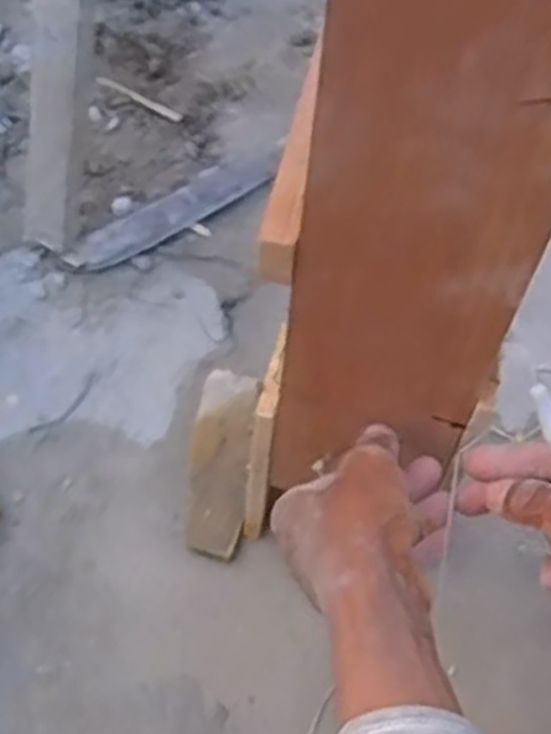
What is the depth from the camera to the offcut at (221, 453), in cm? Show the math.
Opposite edges: (230, 370), (208, 556)
True span across the line of sight ≈ 14.5 cm
Span in the image = √((230 − 208)² + (556 − 370)²) = 187 px
Focal length ≈ 900 px
Depth = focal length × true span / span in the image = 900 × 14.5 / 187 = 69.8 cm
